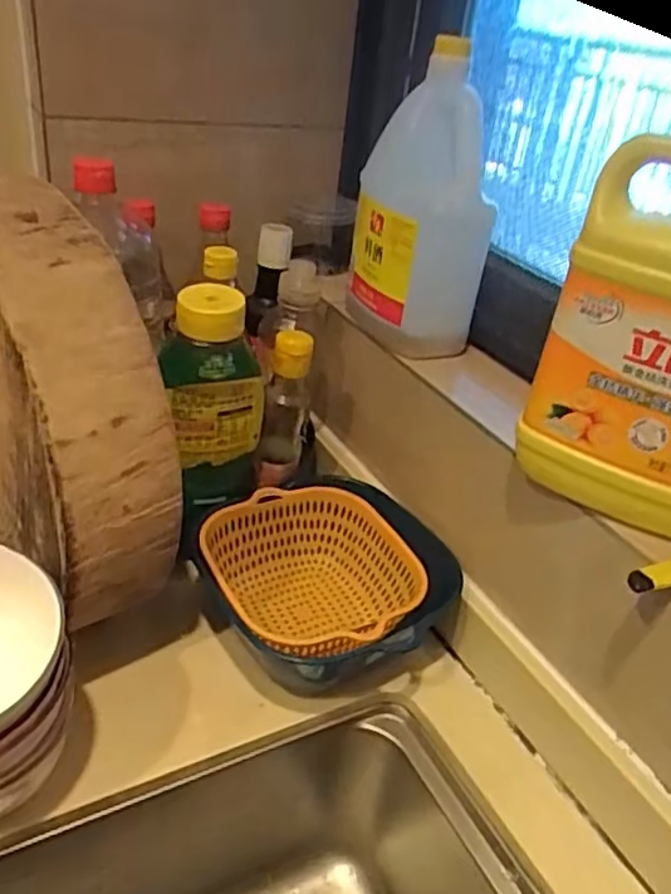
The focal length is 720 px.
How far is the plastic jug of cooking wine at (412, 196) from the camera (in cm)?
61.0
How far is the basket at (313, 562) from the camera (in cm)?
61.9
